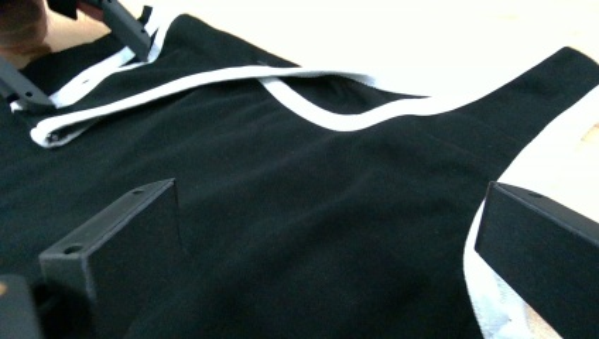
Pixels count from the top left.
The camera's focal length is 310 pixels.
Measured from the camera, the spot at pixel <568, 228> is 6.6 centimetres away.
The spot at pixel <101, 122> is at a depth of 19.0 centimetres.
The depth of the spot at pixel <332, 76> is 19.8 centimetres.
The distance from the camera to the spot at pixel <232, 301> is 11.4 centimetres.
Between the spot at pixel <232, 301> and the spot at pixel <481, 182>, the distance is 11.7 centimetres.
